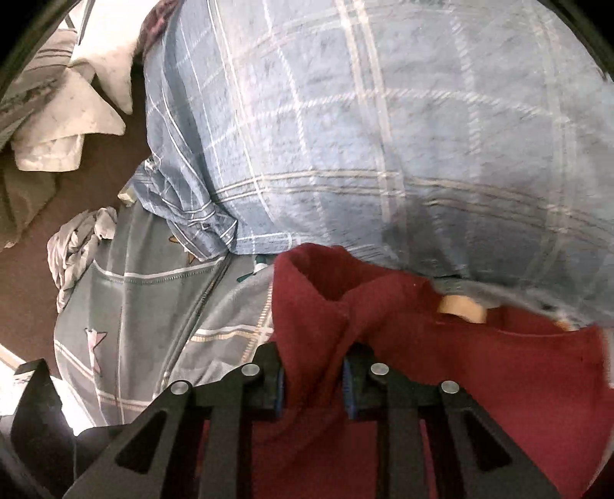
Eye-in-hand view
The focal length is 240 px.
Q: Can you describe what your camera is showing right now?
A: Black gripper fingers are at a bunched-up dark red cloth, with a large blue checked fabric item behind it, grey fabric with pale stripes beneath, and pale crumpled cloths off to the left.
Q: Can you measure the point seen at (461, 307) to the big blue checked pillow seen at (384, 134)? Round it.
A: around 0.16 m
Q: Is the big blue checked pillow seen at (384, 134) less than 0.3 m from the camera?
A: yes
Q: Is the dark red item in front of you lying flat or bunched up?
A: Bunched up
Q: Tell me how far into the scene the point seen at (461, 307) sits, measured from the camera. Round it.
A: around 0.17 m
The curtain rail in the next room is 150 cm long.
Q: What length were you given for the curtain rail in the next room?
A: The curtain rail in the next room is 150 cm long.
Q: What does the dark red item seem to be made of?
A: Soft fabric
